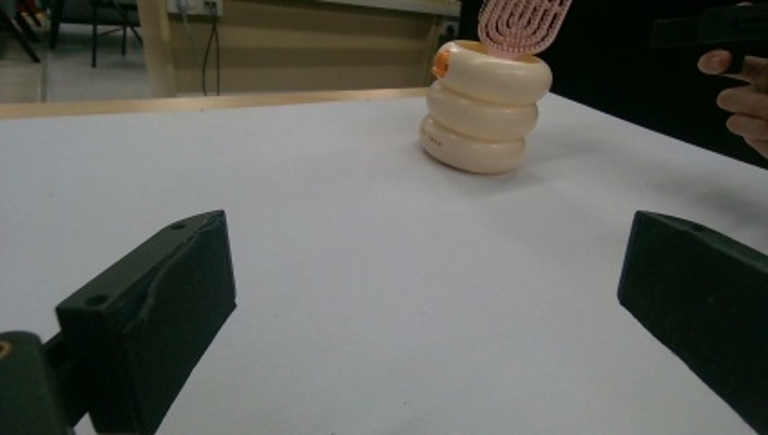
Question: How broad is the cream ribbed cup at (486, 113), in centimeters?
Answer: 9.7

Question: The cream ribbed cup at (486, 113) — depth, in centimeters?
Answer: 32.6

